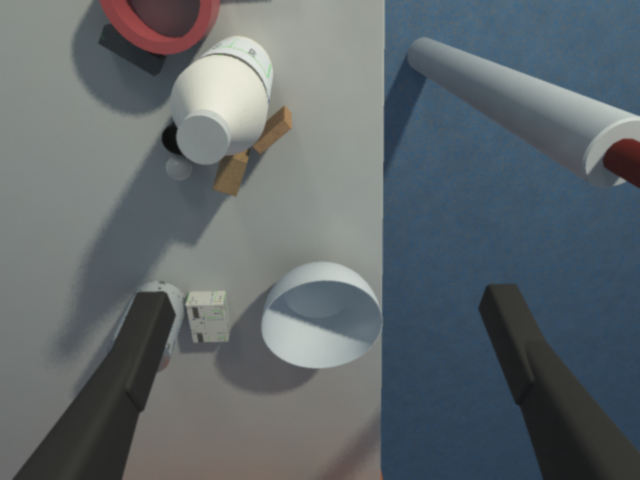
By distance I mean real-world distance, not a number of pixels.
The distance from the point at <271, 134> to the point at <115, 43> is 0.169 metres.
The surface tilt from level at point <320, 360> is 87°.
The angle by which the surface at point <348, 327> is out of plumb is 28°.
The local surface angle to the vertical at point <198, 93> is 26°.
